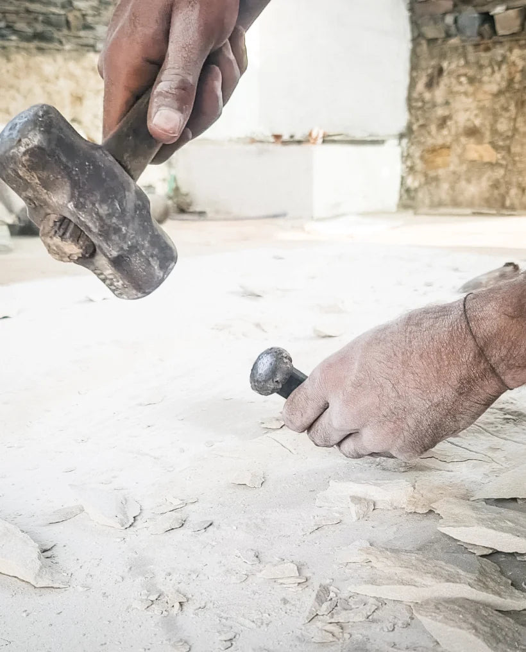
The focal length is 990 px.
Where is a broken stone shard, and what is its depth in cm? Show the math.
Location: (367, 492)
Edge pixels: (317, 495), (412, 491)
Size in the image = √((412 - 317)² + (495 - 491)²) = 95 px
Real size ≈ 11.0 cm
Depth = focal length × real size / size in the image = 990 × 11.0 / 95 = 114.6 cm
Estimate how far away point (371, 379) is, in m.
1.079
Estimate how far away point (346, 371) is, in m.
1.100
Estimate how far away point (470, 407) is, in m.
1.054
